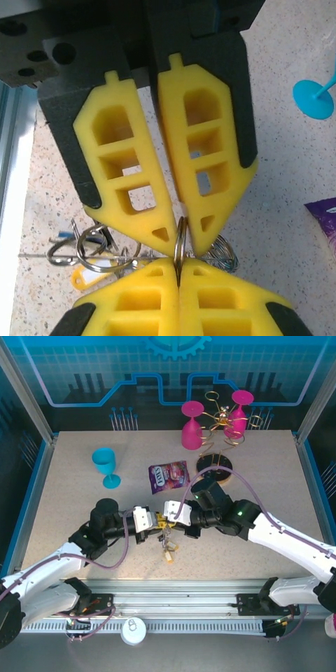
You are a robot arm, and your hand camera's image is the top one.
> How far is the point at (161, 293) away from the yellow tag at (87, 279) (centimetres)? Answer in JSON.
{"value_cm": 22.9}
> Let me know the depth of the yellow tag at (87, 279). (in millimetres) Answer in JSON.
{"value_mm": 271}
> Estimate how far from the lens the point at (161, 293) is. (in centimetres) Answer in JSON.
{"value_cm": 6.9}
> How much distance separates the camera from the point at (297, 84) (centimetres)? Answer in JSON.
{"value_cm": 44.0}
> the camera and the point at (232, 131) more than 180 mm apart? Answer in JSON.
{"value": false}
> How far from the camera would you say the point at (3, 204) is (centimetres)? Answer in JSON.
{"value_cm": 28.7}
